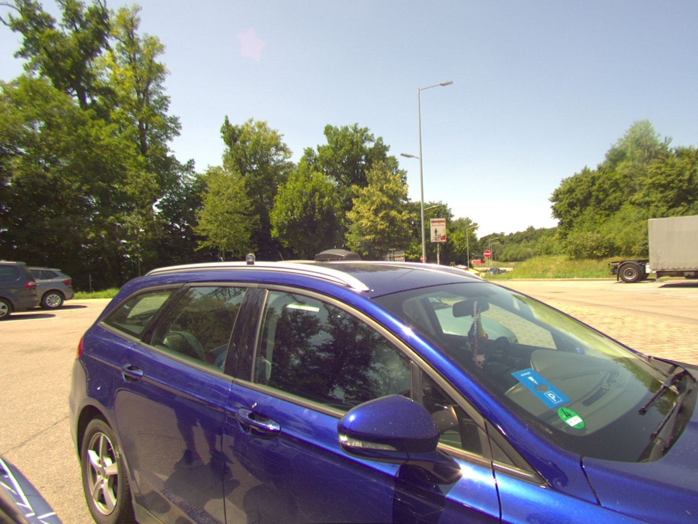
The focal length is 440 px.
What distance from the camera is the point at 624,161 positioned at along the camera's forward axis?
4686 centimetres

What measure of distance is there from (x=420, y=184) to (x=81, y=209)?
70.6ft

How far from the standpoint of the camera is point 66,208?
2750 centimetres

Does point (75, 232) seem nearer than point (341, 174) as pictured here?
Yes

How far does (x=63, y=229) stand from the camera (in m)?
24.0

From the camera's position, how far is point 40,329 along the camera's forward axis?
437 inches

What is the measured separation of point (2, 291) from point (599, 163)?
54.1 meters

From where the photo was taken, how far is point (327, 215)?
35.6 m

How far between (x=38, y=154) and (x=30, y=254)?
574cm

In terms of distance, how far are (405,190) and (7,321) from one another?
18173 millimetres

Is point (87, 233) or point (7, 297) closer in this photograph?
point (7, 297)

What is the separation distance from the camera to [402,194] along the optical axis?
24.0m

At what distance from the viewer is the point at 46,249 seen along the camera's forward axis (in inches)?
1024

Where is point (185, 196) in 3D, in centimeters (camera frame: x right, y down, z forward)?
(-1457, -569, 3908)

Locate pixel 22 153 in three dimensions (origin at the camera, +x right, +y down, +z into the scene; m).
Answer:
(-19.81, -6.42, 26.77)

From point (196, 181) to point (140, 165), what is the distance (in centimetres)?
1653

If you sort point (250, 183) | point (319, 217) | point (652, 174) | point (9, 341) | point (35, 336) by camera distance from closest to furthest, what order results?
point (9, 341)
point (35, 336)
point (319, 217)
point (652, 174)
point (250, 183)

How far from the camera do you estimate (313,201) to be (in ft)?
115

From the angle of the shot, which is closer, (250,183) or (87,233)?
(87,233)

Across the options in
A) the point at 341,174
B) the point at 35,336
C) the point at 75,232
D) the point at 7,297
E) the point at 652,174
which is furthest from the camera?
the point at 341,174

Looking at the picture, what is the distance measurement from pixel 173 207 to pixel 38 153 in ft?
46.6

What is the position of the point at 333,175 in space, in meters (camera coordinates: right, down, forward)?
(-2.49, -14.06, 72.91)

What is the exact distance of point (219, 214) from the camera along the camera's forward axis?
1291 inches
